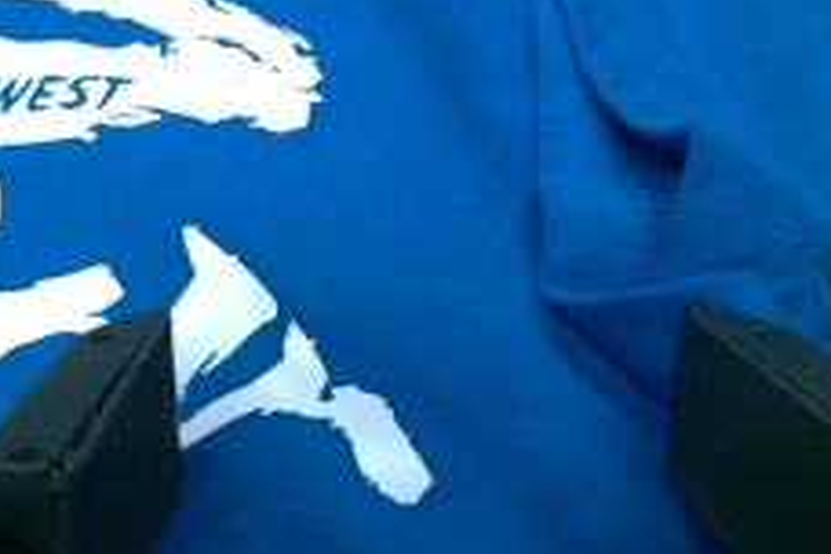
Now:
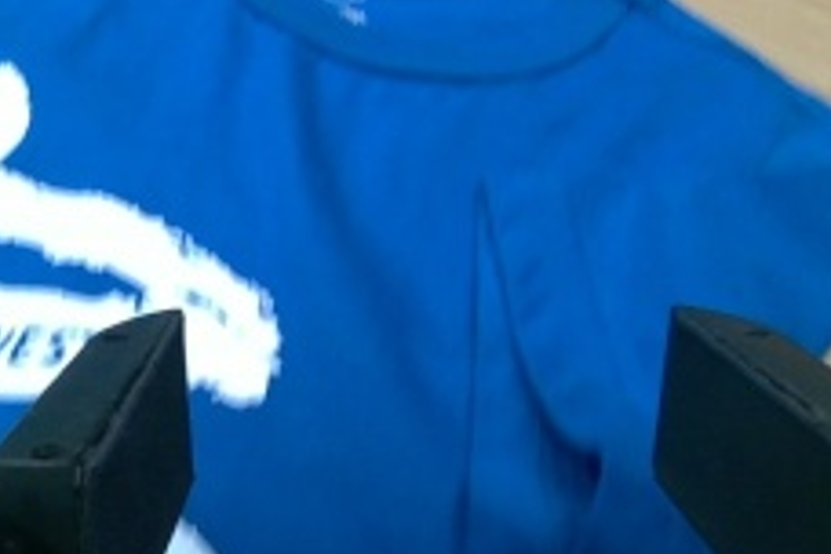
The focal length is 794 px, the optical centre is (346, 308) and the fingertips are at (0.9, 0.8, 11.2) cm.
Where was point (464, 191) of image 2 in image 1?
out of view
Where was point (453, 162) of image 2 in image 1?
out of view
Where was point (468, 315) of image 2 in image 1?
[525, 45]
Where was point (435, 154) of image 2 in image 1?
out of view
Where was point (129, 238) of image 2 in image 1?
out of view
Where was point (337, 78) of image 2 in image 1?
out of view
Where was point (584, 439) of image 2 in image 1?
[665, 132]
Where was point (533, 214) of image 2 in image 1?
out of view
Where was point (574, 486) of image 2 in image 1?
[655, 184]
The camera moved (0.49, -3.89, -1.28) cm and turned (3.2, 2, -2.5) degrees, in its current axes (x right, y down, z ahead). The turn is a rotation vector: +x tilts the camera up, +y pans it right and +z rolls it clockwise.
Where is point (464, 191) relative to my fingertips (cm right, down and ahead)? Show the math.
Match in image 1: out of view, so can't triangulate
Estimated depth: about 17.7 cm
Right of the camera = (x - centre x) * depth / focal length = (464 - 346) * 17.7 / 794 = 2.6 cm
Down from the camera = (y - centre y) * depth / focal length = (191 - 308) * 17.7 / 794 = -2.6 cm
Offset = (right, down, depth) - fingertips = (2.6, -2.6, 17.7) - (0.9, 0.8, 11.2) = (1.7, -3.4, 6.5) cm
Would closing now pinch that exact spot? no
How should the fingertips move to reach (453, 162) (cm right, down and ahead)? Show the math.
Match in image 1: out of view, so can't triangulate
Estimated depth: about 18.2 cm
Right of the camera = (x - centre x) * depth / focal length = (453 - 346) * 18.2 / 794 = 2.5 cm
Down from the camera = (y - centre y) * depth / focal length = (162 - 308) * 18.2 / 794 = -3.3 cm
Offset = (right, down, depth) - fingertips = (2.5, -3.3, 18.2) - (0.9, 0.8, 11.2) = (1.6, -4.1, 7.0) cm
Would closing now pinch that exact spot? no
